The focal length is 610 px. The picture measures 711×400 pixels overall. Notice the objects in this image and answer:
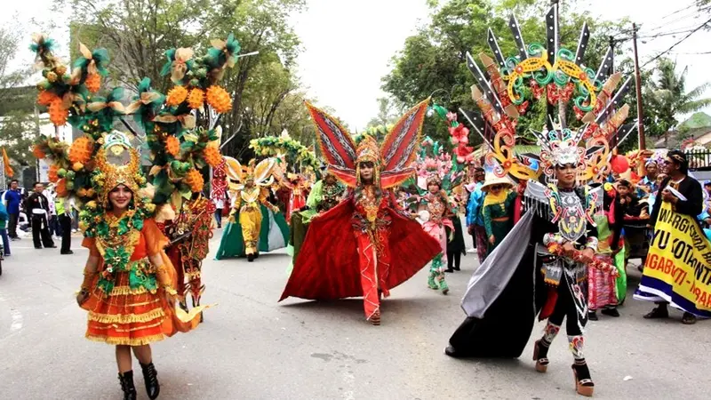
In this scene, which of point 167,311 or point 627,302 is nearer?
point 167,311

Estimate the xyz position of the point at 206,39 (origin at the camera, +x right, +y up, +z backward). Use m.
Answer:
(-6.44, 6.94, -26.50)

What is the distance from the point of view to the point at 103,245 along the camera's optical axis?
4484mm

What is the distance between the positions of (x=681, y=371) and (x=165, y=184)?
4.75m

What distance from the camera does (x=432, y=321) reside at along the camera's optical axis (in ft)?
24.7

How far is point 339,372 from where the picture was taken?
18.0ft

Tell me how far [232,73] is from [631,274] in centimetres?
2399

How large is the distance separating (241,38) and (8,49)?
54.5ft

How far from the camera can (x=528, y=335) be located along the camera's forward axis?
18.3 ft

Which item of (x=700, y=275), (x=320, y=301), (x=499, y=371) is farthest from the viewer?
(x=320, y=301)

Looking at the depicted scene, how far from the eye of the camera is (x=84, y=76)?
4477 mm

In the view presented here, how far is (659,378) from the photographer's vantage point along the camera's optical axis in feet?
17.3

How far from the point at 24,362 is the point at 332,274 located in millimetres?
3858

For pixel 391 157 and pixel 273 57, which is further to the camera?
pixel 273 57

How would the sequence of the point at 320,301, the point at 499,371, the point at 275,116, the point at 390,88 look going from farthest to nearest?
the point at 275,116
the point at 390,88
the point at 320,301
the point at 499,371

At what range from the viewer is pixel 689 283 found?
730 centimetres

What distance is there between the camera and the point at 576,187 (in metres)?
5.19

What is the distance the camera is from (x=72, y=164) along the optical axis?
4426mm

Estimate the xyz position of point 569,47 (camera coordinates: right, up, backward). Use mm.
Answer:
(10606, 7563, -30391)

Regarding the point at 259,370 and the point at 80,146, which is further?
the point at 259,370

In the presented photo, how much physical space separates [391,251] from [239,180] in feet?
20.9

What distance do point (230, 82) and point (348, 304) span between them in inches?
966

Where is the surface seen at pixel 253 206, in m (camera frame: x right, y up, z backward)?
(-2.27, -0.15, -13.68)
